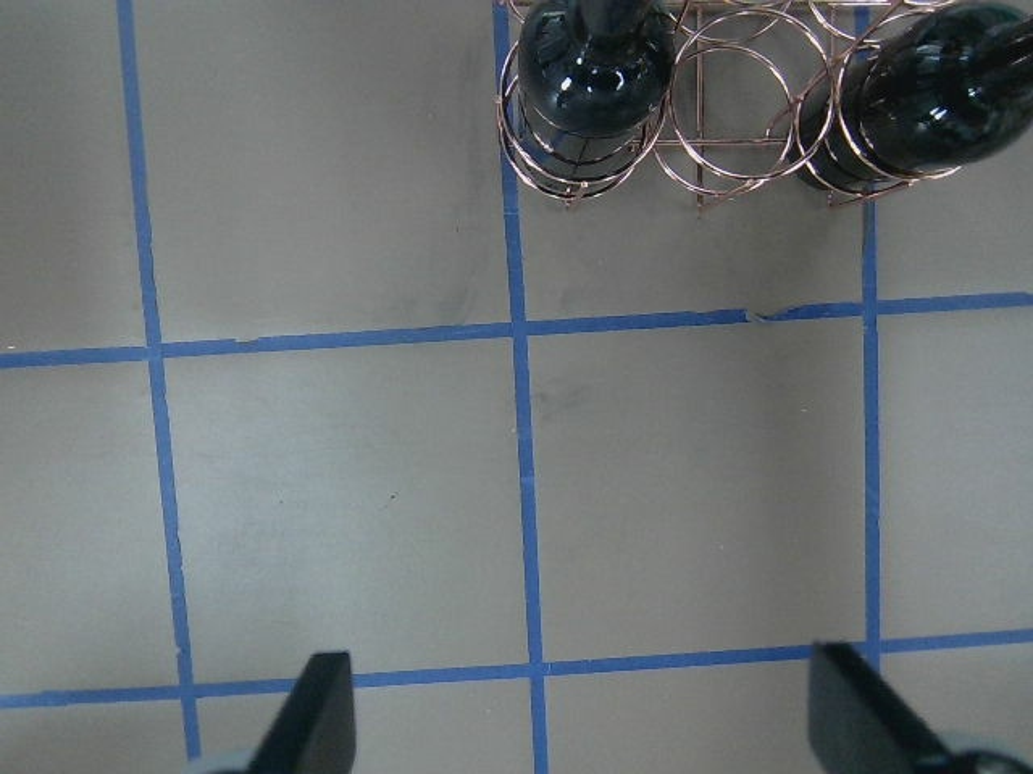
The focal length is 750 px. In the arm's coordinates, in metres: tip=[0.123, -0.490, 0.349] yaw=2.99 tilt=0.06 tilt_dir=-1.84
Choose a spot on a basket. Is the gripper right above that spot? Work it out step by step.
Basket: pixel (725, 115)
Spot straight below the gripper: (536, 453)
Gap right in the image ≈ 0.128 m
Gap up in the image ≈ 0.223 m
Image right, in the arm's axes = (cos(yaw), sin(yaw)) = (cos(2.99), sin(2.99)) = (-0.989, 0.151)
Image up, in the arm's axes = (-sin(yaw), cos(yaw)) = (-0.151, -0.989)
Move = gap right * image right + gap up * image up = 0.128 * (-0.989, 0.151) + 0.223 * (-0.151, -0.989) = (-0.160, -0.201) m
Goal = tip + move = (0.123, -0.490) + (-0.160, -0.201) = (-0.037, -0.691) m
Distance to move = sqrt((-0.160)^2 + (-0.201)^2) = 0.257 m
Lined up (within 0.02 m)? 0.257 >= 0.02, so no
